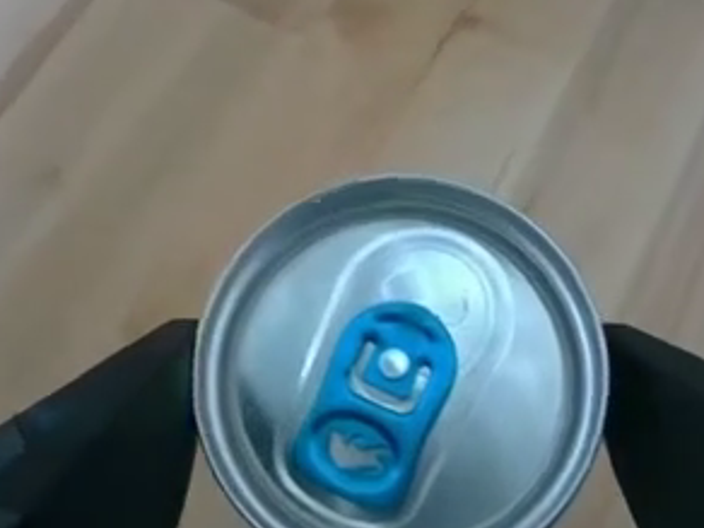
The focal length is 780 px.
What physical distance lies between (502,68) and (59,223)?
0.161m

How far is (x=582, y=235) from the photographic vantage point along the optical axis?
241 millimetres

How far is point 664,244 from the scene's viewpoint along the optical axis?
0.779 ft

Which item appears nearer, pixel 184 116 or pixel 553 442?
pixel 553 442

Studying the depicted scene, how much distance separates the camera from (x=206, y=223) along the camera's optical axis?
0.258m

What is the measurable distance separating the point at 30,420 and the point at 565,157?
20.9cm

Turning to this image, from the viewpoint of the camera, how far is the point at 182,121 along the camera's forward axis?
0.273 meters

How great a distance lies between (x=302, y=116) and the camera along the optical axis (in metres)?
0.268

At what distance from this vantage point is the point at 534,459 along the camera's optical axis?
9.4 centimetres

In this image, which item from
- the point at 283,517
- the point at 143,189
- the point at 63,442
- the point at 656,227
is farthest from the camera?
the point at 143,189

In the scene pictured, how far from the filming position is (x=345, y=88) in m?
0.270

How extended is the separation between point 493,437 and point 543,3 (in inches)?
8.55

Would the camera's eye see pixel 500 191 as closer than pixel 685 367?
No

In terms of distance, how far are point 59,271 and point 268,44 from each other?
109 millimetres

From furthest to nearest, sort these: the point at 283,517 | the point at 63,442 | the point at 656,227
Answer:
the point at 656,227 > the point at 283,517 > the point at 63,442

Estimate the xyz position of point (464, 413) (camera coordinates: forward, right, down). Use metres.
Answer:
(0.095, 0.013, 0.018)

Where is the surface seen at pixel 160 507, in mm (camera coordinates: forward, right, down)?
(89, -22, 27)

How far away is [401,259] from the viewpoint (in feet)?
0.329

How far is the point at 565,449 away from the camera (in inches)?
3.70

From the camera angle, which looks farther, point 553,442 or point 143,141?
point 143,141

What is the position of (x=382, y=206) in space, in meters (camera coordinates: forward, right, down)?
(0.102, 0.004, -0.008)

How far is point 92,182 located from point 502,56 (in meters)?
0.149

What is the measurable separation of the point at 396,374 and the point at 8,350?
19.5 centimetres
